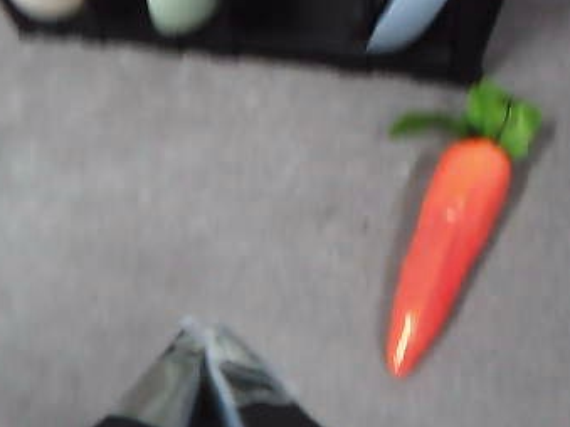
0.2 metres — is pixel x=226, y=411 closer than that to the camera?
Yes
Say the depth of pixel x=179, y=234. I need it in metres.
About 0.483 metres
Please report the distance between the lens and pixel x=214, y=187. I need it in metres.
About 0.503 metres
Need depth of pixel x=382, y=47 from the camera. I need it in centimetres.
About 48.6 centimetres
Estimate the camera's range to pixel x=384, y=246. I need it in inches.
About 17.7 inches
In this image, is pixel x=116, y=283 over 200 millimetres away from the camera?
Yes
